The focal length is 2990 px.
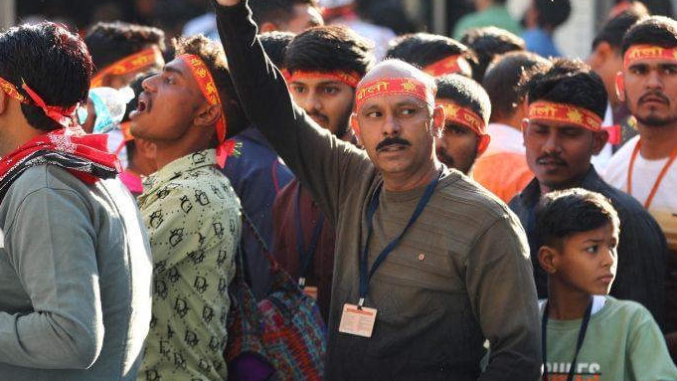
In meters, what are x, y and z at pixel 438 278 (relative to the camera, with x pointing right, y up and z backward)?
(0.26, -0.23, -7.79)

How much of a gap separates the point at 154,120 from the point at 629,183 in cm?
270

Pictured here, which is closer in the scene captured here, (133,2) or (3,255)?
(3,255)

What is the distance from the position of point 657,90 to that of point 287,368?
102 inches

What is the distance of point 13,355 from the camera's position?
6.69 metres

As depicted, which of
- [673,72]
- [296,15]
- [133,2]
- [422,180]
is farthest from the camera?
[133,2]

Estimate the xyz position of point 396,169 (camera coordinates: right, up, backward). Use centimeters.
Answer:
(15, 6, -788)

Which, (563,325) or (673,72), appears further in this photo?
(673,72)

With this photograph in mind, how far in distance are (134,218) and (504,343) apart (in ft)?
3.34

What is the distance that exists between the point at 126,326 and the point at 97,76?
544cm

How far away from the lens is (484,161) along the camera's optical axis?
37.6ft

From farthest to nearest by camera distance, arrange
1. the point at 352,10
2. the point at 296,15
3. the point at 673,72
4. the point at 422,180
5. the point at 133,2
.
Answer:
the point at 133,2 > the point at 352,10 > the point at 296,15 > the point at 673,72 > the point at 422,180

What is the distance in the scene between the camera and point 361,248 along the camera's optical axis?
26.5ft

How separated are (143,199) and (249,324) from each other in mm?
538

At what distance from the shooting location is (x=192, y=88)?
8.83 m

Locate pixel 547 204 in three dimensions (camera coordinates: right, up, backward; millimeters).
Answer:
(618, -41, -8833)

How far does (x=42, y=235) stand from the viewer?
672 cm

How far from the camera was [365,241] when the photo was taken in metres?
8.05

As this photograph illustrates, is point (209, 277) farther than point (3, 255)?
Yes

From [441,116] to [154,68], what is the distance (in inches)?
180

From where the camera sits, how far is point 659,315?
9.36 m

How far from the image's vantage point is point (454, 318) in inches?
309

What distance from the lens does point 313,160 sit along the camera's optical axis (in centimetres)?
843
